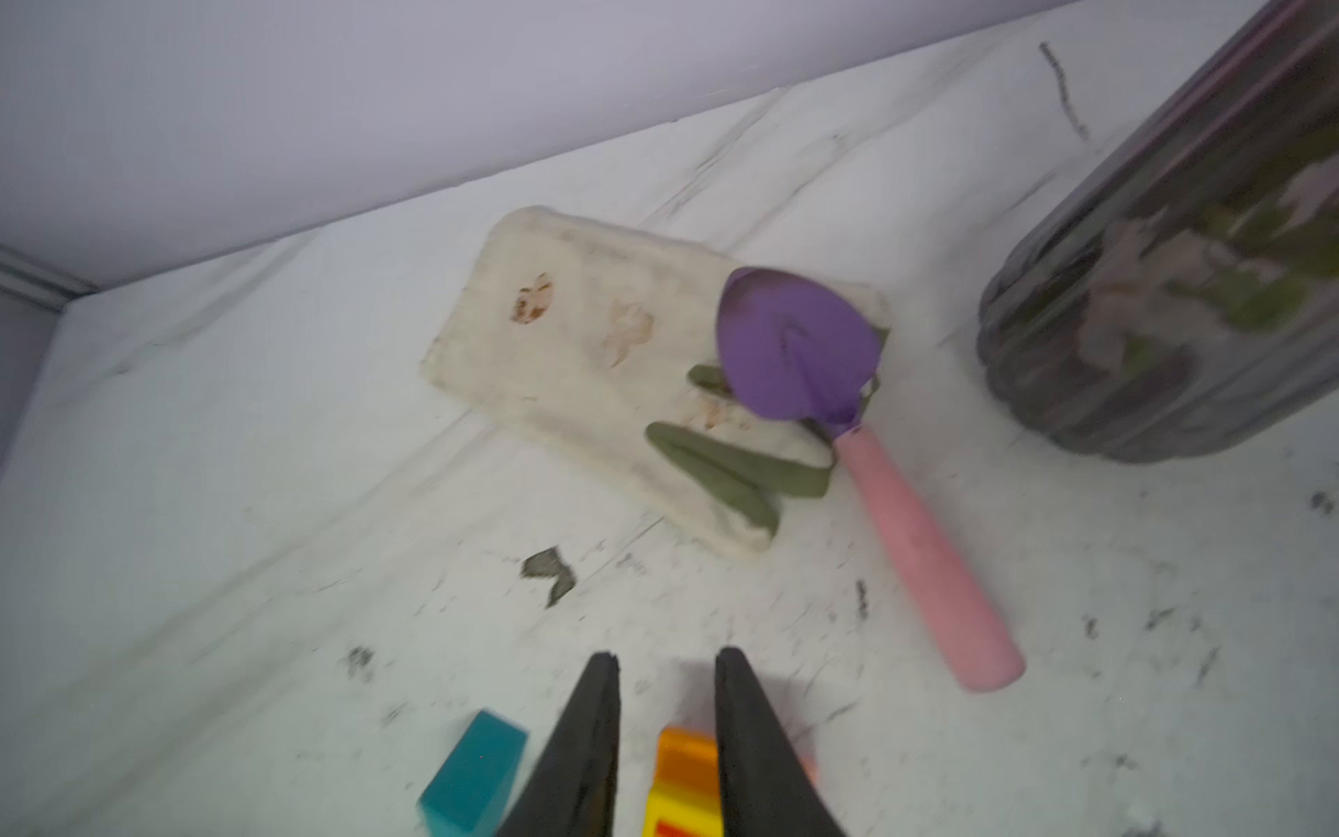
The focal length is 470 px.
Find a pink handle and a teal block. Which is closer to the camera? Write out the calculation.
Pink handle: at (969, 632), depth ≈ 17.5 cm
Teal block: at (462, 803), depth ≈ 20.7 cm
Compare the depths: 17.5 < 20.7
Answer: pink handle
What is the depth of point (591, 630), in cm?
23.7
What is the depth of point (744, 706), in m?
0.08
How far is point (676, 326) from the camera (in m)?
0.27
